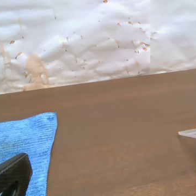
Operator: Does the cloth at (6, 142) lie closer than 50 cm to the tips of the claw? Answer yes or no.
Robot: Yes
